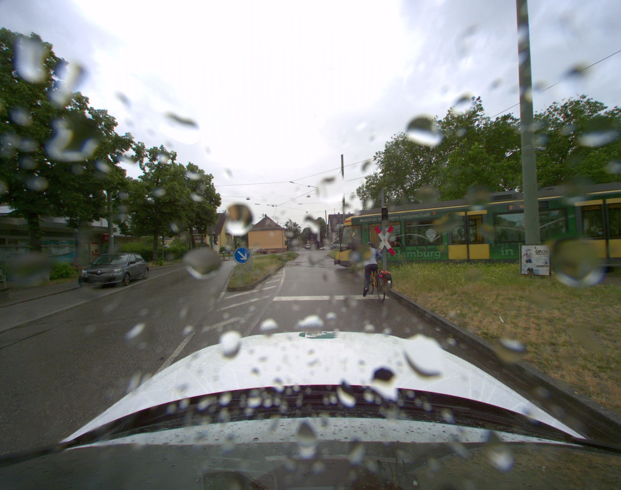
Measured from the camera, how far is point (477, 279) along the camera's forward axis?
6.65 metres

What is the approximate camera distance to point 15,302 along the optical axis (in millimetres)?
7740

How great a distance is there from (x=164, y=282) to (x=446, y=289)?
40.1 feet

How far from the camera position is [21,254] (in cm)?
1680

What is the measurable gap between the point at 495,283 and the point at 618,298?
6.74ft

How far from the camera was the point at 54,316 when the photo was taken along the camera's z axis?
6134mm

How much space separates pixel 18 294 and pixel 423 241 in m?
17.1

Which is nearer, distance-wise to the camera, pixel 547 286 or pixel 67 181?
pixel 547 286

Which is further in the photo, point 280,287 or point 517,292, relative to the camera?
point 280,287

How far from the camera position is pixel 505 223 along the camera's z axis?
9.74 meters

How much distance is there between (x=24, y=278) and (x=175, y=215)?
12214 millimetres

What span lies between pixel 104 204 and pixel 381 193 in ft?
90.7

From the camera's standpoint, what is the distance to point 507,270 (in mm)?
7375

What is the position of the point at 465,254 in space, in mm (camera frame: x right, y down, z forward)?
(6710, 468, 10368)

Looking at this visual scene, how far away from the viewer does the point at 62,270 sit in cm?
1317

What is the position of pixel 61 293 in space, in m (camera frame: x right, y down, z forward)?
(-10.25, 1.98, 9.40)

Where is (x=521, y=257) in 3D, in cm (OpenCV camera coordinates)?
(612, 39, 688)

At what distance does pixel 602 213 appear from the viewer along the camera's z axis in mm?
8498

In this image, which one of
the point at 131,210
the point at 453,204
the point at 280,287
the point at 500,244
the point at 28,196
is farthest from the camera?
the point at 131,210

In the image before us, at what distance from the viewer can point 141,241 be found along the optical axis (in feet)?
110

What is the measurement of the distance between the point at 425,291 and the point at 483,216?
614 cm

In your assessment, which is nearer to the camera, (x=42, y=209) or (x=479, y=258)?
(x=479, y=258)

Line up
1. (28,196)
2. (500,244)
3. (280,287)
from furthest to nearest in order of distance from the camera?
(28,196) → (500,244) → (280,287)
